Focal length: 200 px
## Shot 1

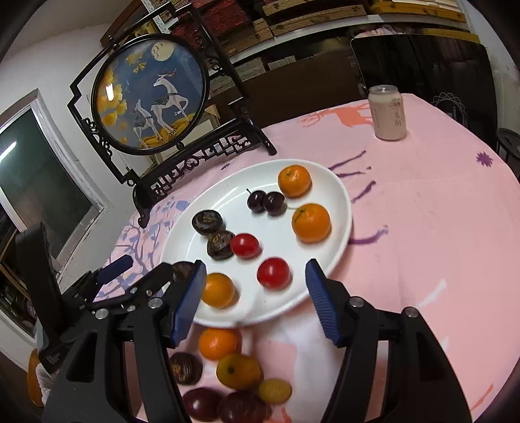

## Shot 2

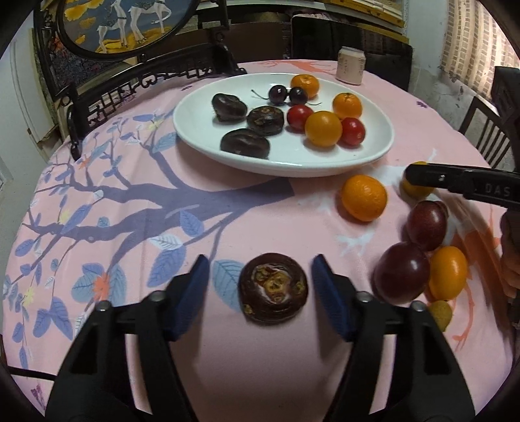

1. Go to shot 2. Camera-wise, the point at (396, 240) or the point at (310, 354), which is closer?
the point at (310, 354)
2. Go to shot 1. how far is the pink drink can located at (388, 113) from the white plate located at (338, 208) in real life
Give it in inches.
7.9 inches
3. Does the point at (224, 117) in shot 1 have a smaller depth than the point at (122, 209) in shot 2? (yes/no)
no
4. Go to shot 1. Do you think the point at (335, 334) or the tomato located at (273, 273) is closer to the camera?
the point at (335, 334)
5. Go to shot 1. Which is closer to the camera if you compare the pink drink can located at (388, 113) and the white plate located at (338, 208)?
the white plate
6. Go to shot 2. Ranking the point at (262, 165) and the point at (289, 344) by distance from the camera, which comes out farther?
the point at (262, 165)
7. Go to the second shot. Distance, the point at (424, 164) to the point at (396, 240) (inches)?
3.2 inches
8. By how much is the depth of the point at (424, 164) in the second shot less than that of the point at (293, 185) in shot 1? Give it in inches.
4.6 inches
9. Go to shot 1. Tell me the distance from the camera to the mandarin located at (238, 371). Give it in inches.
4.5 inches
